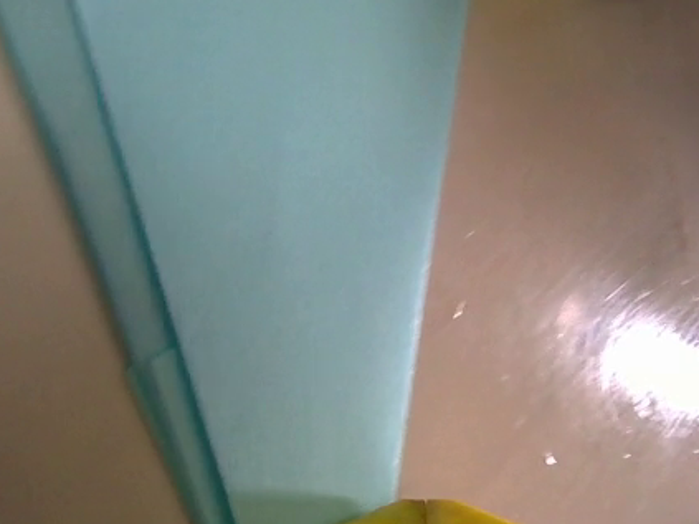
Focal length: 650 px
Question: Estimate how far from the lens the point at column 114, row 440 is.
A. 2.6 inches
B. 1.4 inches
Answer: A

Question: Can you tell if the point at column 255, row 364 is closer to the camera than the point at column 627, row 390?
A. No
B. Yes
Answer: B

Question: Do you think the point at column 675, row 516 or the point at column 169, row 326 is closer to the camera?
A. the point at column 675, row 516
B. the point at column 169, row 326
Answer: B

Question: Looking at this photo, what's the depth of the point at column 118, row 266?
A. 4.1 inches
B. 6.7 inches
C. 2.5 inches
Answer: C

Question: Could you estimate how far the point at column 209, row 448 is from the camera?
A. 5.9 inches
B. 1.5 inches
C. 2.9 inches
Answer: C

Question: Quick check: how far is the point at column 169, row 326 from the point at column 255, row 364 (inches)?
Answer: 0.5 inches.

